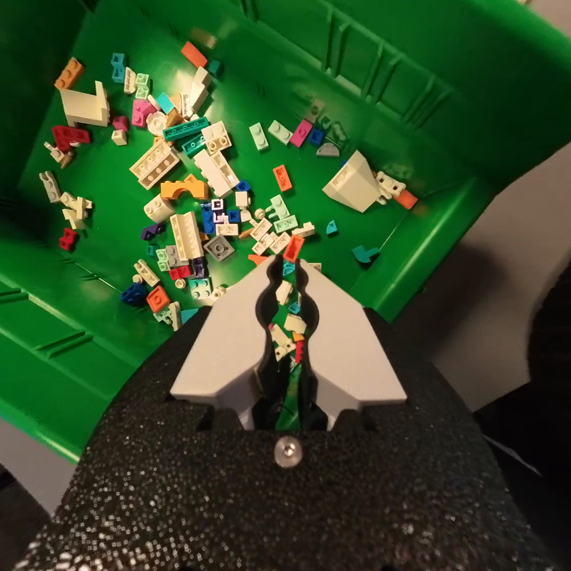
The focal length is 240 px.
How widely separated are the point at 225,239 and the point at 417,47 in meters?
0.136

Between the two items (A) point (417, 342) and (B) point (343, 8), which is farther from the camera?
(A) point (417, 342)

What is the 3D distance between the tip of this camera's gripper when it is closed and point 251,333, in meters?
0.077

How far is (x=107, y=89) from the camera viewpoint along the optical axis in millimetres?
172

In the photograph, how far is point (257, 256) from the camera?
0.572 feet

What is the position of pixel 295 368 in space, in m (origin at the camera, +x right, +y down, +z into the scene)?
(0.007, 0.063, 0.180)

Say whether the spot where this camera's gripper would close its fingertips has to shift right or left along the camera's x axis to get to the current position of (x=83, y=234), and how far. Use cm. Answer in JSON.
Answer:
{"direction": "left", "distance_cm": 16.0}

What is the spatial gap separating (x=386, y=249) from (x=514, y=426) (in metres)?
0.190

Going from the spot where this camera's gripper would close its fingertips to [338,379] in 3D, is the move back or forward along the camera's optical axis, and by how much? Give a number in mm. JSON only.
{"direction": "back", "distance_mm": 84}

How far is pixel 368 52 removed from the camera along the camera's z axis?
0.096m

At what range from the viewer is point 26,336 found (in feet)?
0.417

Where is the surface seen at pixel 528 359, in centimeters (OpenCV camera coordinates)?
(17.8, 5.4, 17.5)

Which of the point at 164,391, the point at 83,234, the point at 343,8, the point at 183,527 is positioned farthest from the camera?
the point at 83,234

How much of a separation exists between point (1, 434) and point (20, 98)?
0.291 metres

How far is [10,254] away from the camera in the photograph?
6.48 inches

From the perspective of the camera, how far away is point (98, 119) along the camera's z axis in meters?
0.166

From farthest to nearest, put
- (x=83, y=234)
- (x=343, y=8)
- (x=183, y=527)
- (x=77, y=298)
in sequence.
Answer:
1. (x=83, y=234)
2. (x=77, y=298)
3. (x=343, y=8)
4. (x=183, y=527)

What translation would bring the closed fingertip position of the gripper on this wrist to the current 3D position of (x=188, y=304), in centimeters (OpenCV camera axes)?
(-7.8, 3.1, 4.1)

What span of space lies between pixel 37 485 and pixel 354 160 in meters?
0.405

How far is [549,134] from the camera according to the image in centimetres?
8.3

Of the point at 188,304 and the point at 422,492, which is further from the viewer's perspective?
the point at 188,304

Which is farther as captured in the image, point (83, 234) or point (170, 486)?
point (83, 234)

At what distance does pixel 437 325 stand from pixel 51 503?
15.60 inches

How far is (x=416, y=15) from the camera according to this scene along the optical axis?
76mm

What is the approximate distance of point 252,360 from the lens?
7.3 cm

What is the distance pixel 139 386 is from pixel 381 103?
151 millimetres

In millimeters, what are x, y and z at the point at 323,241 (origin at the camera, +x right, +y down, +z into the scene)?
(28, -33, 176)
